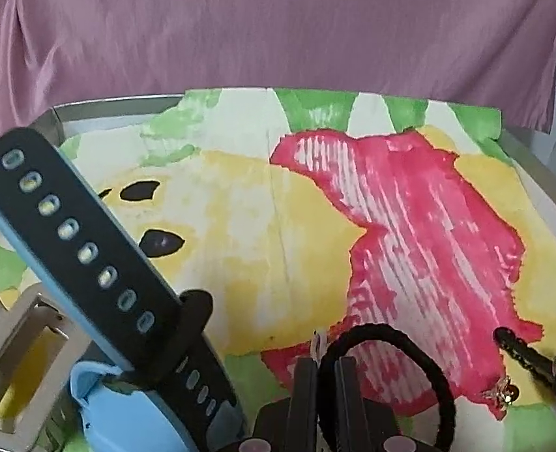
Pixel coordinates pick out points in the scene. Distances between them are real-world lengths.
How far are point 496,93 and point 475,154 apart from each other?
32.96 inches

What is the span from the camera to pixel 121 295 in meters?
0.070

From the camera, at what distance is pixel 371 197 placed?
23.4 cm

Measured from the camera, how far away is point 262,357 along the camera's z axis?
14.7 cm

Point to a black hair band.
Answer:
[418,368]

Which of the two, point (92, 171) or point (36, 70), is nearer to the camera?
point (92, 171)

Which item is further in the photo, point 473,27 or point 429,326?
point 473,27

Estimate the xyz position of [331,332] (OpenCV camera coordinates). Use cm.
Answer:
(2.1, 4.3, 15.7)

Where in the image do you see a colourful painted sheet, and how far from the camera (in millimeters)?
[395, 231], 214 millimeters

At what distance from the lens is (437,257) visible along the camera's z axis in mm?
200

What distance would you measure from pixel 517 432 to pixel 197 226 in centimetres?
17.6

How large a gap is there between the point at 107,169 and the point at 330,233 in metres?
0.143

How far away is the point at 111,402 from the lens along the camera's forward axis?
10.8 cm

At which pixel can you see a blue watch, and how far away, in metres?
(115, 329), 0.067 metres

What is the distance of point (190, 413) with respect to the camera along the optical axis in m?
0.079

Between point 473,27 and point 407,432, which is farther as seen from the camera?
point 473,27

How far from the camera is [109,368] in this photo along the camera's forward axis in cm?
7.2

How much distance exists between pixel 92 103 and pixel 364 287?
0.220 meters

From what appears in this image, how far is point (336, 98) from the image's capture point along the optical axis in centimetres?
26.9

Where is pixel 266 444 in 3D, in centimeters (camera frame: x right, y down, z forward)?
(-0.3, 4.5, 7.4)
